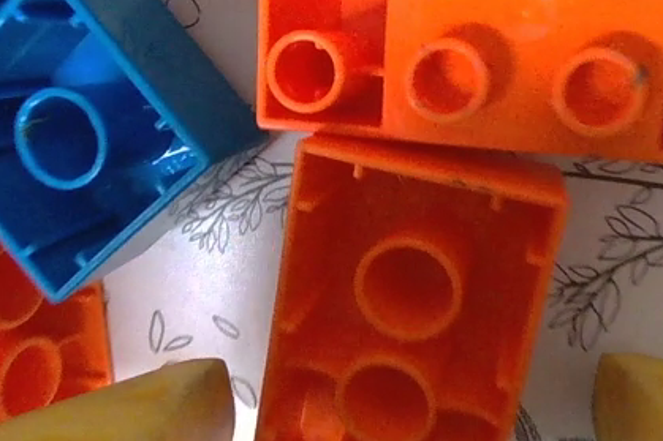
In the picture, would the upturned red-orange brick at 402,309 be moved right or left to get to the hollow-side-up blue brick at 70,150?
Answer: Left.
Assuming the fingertips can cover 0.024 meters in a straight line, is the studs-up red-orange two-by-four at 560,8 close enough for them to reach? Answer yes or no.
Answer: No.
Within the camera frame, is the hollow-side-up blue brick at 70,150 situated up or down from the upturned red-orange brick at 402,309?
Answer: Up.
